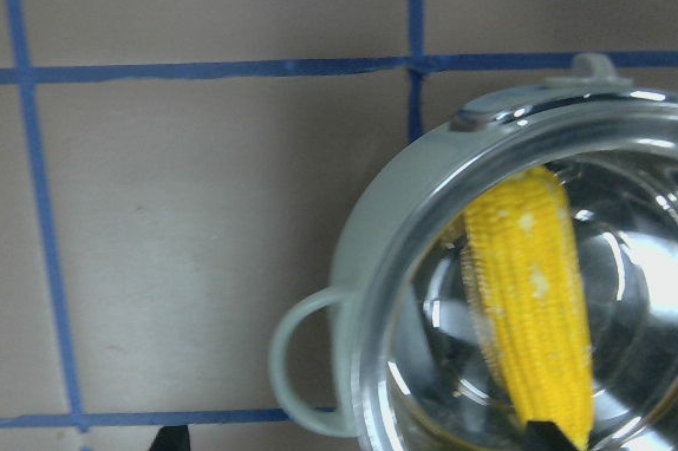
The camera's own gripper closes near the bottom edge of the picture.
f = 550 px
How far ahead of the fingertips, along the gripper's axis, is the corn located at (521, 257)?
About 137 millimetres
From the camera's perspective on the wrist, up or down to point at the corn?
Up
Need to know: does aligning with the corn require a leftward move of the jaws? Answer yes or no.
No
